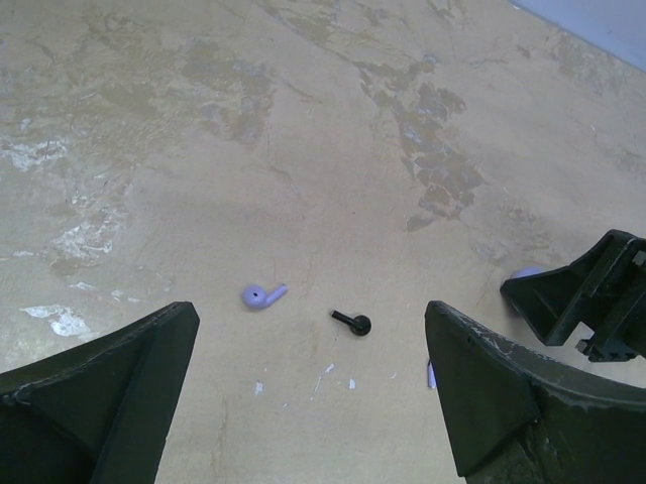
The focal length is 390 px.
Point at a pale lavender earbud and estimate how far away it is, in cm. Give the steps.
Location: (254, 296)
Opposite edges: (242, 297), (281, 296)
Apparent size = sqrt((281 - 242)^2 + (297 - 296)^2) = 39 px
True size ≈ 2.8 cm
Depth = focal length * true size / apparent size = 390 * 2.8 / 39 = 28.0 cm
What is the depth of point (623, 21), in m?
0.553
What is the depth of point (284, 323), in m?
0.286
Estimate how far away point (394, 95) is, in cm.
38.2
